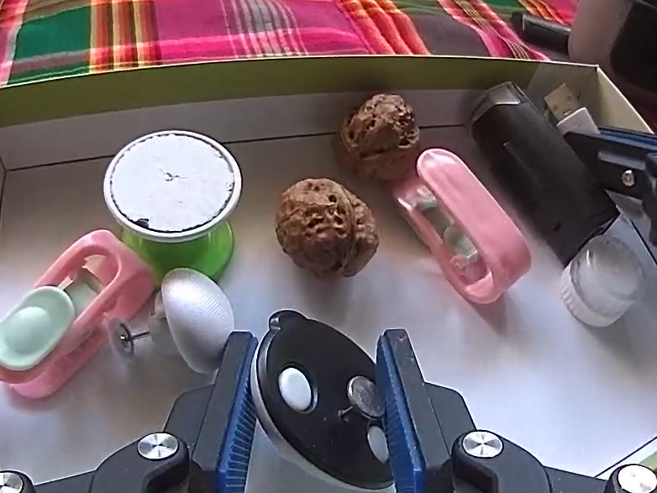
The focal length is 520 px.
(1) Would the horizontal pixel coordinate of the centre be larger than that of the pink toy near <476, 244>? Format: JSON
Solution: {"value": "no"}
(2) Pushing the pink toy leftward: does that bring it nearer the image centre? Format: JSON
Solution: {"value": "yes"}
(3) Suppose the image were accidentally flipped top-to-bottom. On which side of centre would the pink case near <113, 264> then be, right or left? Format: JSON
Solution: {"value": "left"}
